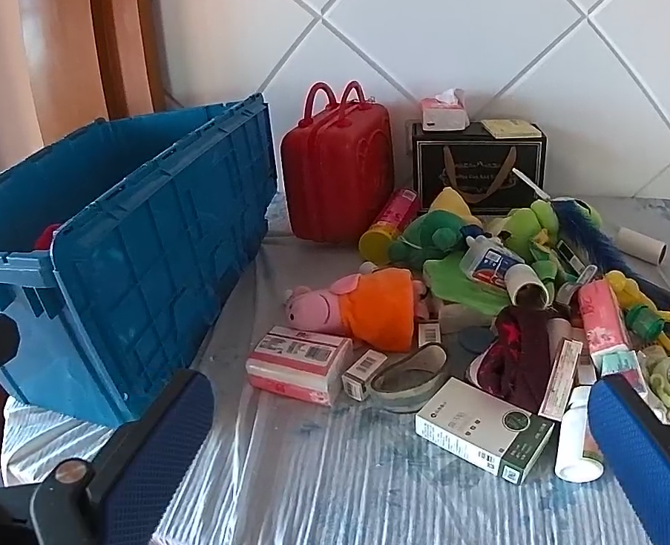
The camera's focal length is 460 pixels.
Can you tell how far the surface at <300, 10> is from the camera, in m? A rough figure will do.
Around 0.91 m.
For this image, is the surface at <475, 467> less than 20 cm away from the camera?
Nope.
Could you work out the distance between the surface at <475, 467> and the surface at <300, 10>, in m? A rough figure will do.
Around 0.96 m.
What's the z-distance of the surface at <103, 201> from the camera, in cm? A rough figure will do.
Around 41 cm.
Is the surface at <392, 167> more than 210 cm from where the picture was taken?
Nope.
